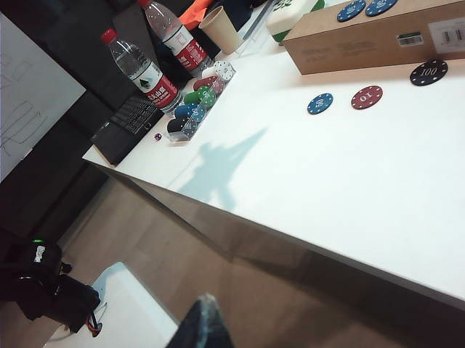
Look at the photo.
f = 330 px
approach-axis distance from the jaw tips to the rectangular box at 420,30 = 33.2 centimeters
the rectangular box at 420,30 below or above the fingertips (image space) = Above
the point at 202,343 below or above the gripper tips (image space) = Below
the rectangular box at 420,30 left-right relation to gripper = Right
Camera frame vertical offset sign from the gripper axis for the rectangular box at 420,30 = Up
